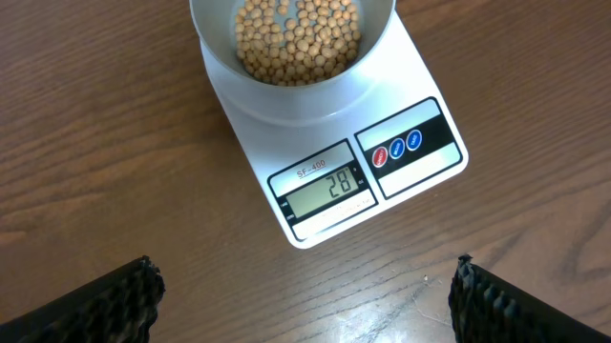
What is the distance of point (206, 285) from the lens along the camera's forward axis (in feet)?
0.806

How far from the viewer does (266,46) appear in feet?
0.699

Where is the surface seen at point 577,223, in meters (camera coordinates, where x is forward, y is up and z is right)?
(0.242, -0.041, 0.212)

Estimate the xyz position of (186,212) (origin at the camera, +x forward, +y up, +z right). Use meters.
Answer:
(0.251, -0.033, -0.099)

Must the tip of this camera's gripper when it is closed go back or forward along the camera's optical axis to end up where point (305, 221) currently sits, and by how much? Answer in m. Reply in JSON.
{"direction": "forward", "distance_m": 0.136}

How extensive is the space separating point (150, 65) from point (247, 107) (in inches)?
4.32

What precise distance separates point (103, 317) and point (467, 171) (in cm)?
25.0

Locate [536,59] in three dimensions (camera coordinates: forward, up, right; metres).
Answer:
(0.253, 0.093, 0.188)

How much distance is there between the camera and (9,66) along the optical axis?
0.267 metres

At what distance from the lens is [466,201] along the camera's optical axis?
0.245 m

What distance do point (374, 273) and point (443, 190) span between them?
0.283 feet

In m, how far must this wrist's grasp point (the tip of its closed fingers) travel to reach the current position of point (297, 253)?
0.154

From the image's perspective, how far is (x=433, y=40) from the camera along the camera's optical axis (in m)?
0.257

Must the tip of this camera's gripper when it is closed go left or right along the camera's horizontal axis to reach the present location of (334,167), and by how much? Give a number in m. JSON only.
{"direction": "right", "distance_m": 0.021}

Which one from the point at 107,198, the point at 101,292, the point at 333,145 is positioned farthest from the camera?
the point at 107,198

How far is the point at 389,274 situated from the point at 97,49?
31.0 cm

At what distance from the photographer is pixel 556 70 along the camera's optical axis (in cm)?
25.2

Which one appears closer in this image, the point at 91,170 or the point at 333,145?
the point at 333,145

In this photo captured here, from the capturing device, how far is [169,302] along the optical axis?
0.245 metres

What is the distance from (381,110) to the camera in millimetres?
232

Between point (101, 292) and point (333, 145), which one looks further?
point (333, 145)

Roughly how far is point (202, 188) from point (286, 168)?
0.075 m

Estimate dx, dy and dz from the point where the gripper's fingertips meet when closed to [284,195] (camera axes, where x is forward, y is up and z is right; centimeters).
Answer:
(13.6, 1.6, -1.6)

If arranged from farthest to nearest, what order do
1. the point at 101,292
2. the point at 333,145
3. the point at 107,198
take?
the point at 107,198 → the point at 333,145 → the point at 101,292

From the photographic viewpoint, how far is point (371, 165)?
9.16 inches

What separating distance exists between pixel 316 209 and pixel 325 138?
5.3 cm
